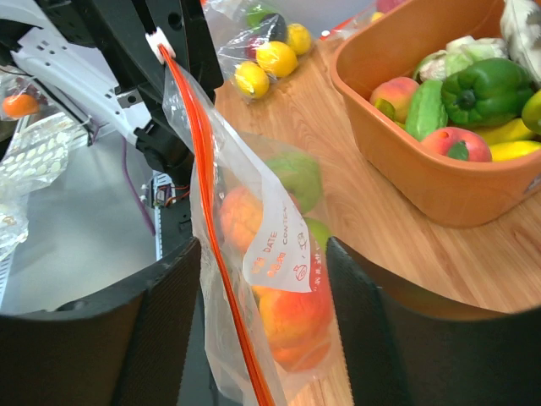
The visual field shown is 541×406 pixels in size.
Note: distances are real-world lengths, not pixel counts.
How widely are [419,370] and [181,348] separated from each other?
83 millimetres

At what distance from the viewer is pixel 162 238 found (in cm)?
57.3

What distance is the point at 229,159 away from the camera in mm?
158

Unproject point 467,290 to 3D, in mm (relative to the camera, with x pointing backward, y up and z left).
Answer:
(-385, -106, -238)

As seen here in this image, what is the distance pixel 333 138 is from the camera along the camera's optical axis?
0.572 meters

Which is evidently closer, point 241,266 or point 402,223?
point 241,266

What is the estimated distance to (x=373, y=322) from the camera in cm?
8.7

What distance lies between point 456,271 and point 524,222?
106 mm

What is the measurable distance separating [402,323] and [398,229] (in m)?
0.412

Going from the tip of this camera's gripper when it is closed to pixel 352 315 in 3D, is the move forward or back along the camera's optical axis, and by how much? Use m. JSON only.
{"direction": "back", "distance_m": 0.041}

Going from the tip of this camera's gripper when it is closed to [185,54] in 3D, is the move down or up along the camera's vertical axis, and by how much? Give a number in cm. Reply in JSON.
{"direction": "up", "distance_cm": 10.6}

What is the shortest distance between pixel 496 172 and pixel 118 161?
0.706m

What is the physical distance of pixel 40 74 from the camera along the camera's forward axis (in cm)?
46.4

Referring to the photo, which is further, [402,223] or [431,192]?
[402,223]

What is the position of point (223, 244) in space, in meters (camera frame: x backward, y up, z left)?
(-0.147, -0.019, 0.019)

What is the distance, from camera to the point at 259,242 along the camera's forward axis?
0.152m

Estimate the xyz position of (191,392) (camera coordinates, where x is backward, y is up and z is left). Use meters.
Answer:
(-0.422, -0.249, 0.098)

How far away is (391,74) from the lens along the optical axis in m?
0.501

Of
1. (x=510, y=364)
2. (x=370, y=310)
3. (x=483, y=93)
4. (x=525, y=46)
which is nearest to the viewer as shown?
(x=510, y=364)

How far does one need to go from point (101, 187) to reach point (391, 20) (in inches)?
24.91

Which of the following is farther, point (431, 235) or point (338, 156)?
point (338, 156)

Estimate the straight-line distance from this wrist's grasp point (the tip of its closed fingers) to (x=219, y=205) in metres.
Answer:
0.028

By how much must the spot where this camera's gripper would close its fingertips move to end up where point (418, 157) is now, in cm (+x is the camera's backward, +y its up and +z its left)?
(-16.7, 6.3, -14.8)

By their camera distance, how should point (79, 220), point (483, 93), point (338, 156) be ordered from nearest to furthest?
point (483, 93) → point (338, 156) → point (79, 220)

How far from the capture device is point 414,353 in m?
0.063

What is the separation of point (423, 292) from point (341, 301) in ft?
0.142

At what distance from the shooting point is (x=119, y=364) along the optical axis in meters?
0.068
